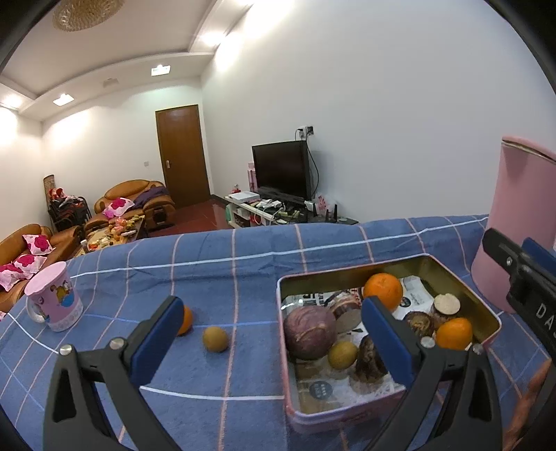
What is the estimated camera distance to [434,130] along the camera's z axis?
0.700 m

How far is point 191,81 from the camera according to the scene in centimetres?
334.7

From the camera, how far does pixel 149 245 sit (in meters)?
0.303

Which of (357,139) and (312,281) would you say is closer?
(312,281)

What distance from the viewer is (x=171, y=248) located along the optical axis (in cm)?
29.3

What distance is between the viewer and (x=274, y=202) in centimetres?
183.7

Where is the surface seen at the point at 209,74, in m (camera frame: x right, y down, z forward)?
(-1.143, -2.990, 2.930)

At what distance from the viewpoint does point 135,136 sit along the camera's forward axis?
3157mm

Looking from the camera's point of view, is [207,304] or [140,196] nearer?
[207,304]

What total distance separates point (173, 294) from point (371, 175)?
1.245 metres

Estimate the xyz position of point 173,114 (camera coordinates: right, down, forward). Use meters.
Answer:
(-1.985, -2.481, 3.431)

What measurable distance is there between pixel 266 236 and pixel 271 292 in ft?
0.259

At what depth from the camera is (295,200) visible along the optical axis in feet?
5.337

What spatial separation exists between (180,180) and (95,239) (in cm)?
265.7

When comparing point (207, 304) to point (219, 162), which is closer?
point (207, 304)

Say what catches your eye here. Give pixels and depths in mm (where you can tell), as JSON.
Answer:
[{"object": "open pink tin", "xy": [351, 272], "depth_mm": 228}, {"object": "pink mug", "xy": [55, 298]}, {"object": "yellow-brown fruit", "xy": [342, 354], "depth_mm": 151}, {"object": "purple round fruit", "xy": [309, 331], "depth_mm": 152}]

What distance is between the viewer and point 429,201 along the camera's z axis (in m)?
0.865

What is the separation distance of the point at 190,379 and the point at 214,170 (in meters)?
4.186
